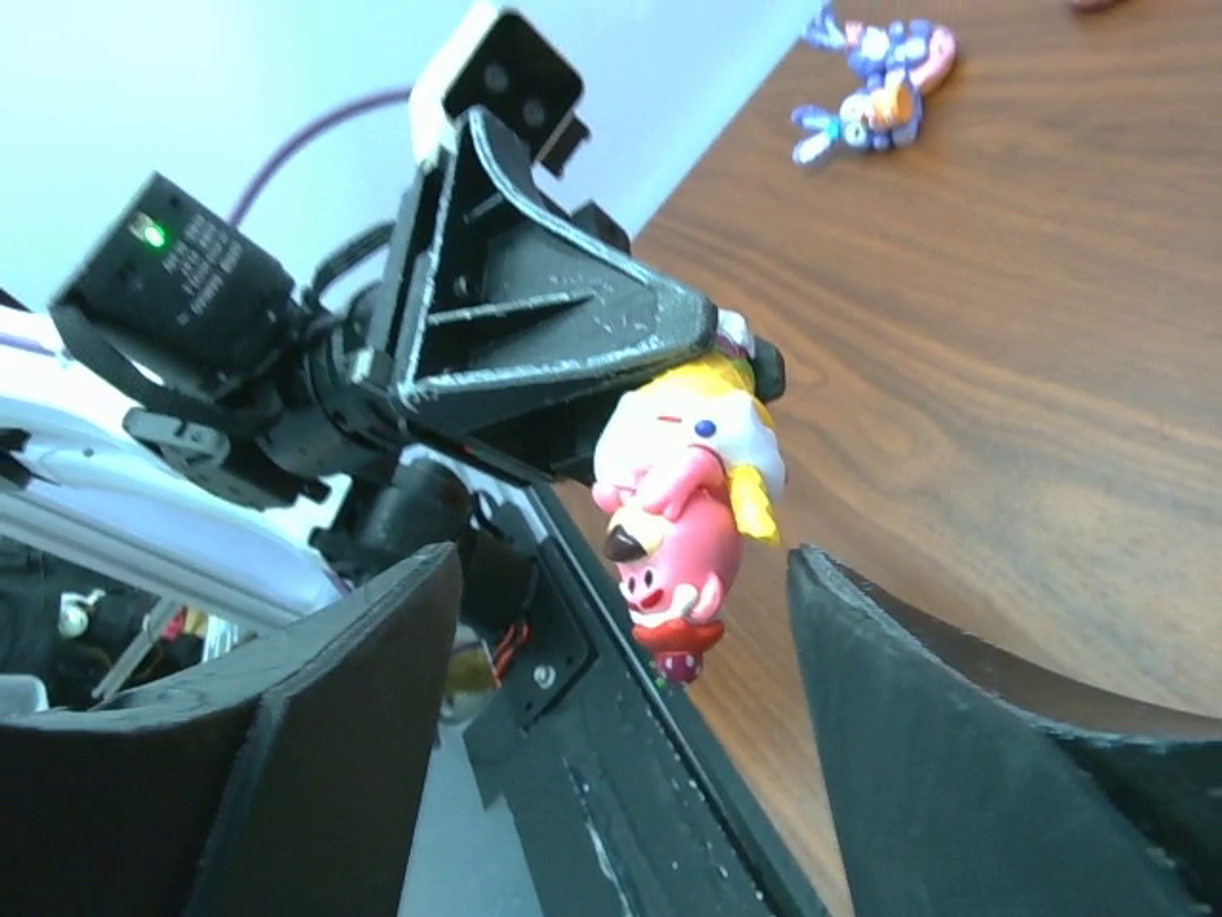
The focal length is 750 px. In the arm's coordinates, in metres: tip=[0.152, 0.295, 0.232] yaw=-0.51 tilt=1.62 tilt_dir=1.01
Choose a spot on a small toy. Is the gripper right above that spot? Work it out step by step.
Small toy: pixel (690, 467)
Where the gripper would land: (619, 560)
Gap right in the image ≈ 0.023 m
Gap up in the image ≈ 0.007 m
Image right, in the arm's axes = (cos(yaw), sin(yaw)) = (cos(-0.51), sin(-0.51)) = (0.873, -0.488)
Image up, in the arm's axes = (-sin(yaw), cos(yaw)) = (0.488, 0.873)
Move = gap right * image right + gap up * image up = 0.023 * (0.873, -0.488) + 0.007 * (0.488, 0.873) = (0.023, -0.005) m
New position = tip + move = (0.152, 0.295) + (0.023, -0.005) = (0.175, 0.290) m
Distance to move = sqrt(0.023^2 + (-0.005)^2) = 0.024 m
Lined up (within 0.02 m)? 0.024 >= 0.02, so no
